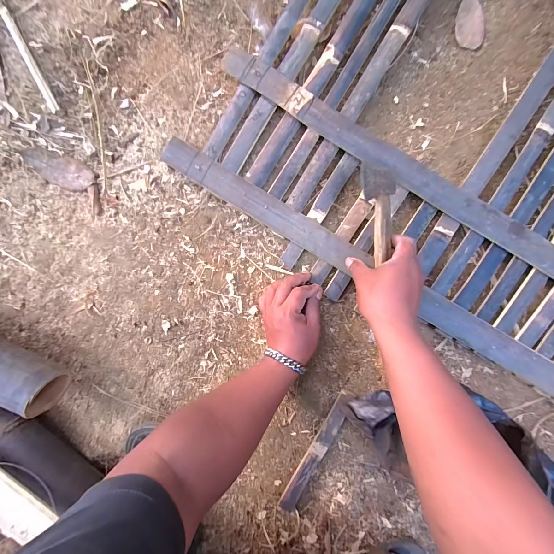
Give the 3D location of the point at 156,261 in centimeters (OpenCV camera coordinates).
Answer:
(-19.7, -2.5, 46.1)

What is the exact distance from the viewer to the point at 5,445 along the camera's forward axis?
400 millimetres

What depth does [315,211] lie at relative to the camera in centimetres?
44.1

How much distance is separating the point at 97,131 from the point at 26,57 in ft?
0.533

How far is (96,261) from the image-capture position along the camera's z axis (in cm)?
45.8

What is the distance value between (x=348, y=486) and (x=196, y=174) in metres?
0.557

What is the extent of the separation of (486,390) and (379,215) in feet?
1.125

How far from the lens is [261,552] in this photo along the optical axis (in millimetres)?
447

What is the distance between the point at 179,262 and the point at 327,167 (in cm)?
28.3

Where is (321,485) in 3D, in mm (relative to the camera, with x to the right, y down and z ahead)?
(72, 338, 459)

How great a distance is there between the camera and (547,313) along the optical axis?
42.9cm

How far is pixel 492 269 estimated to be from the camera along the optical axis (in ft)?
1.436

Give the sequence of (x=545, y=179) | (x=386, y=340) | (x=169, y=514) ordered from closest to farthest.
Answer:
(x=169, y=514) < (x=386, y=340) < (x=545, y=179)

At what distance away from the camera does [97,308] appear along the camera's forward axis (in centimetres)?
45.9

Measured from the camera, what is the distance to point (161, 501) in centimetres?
21.2

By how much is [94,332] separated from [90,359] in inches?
1.92

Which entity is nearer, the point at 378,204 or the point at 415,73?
the point at 378,204

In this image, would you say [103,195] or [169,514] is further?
[103,195]

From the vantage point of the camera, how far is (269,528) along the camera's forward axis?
44.9 centimetres

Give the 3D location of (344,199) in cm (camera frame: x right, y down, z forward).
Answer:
(11.0, -12.6, 45.9)

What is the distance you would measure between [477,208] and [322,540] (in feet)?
1.852

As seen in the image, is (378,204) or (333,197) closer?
(378,204)

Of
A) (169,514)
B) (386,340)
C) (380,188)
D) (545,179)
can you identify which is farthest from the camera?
(545,179)
